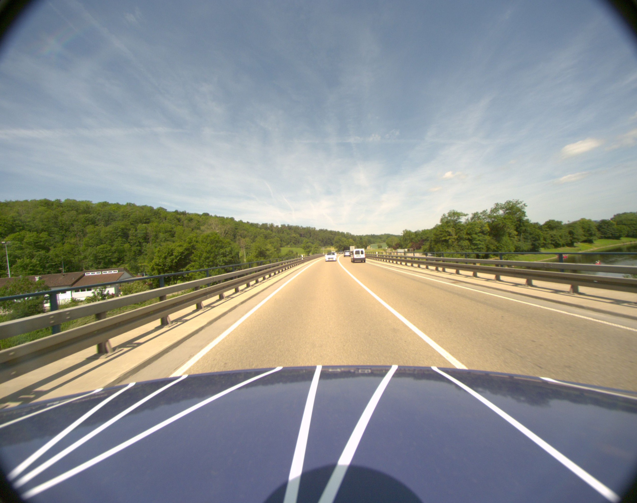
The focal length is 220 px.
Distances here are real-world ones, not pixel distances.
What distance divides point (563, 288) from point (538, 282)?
0.73 m

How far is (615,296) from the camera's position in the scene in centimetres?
493

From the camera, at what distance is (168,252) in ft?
203

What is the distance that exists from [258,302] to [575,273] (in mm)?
9138

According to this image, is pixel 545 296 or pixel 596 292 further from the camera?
pixel 545 296

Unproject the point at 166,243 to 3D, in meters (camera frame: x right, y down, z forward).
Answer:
(-43.92, -3.14, 64.21)

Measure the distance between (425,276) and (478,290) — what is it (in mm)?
4579

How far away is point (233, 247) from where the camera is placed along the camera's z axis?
4756 cm

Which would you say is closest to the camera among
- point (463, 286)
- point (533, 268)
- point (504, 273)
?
point (533, 268)

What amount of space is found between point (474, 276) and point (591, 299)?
417cm

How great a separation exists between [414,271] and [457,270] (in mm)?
4630

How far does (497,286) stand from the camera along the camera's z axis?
8378 millimetres

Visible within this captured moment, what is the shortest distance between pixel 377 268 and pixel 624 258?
14.7 meters

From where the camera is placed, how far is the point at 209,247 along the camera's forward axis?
4520 cm

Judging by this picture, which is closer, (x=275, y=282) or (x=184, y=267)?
(x=275, y=282)

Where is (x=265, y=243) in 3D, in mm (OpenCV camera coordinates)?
(-16953, -3146, 69532)

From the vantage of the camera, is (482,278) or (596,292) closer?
(596,292)

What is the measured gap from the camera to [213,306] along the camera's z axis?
7.10 m

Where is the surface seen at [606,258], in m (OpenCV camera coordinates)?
(7.75, 0.12, 6.04)

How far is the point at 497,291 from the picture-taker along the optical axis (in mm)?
7761

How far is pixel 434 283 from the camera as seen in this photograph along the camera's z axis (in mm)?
10668

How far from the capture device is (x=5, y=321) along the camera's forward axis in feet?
117

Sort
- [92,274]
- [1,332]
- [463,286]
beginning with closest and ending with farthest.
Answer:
[463,286] < [1,332] < [92,274]
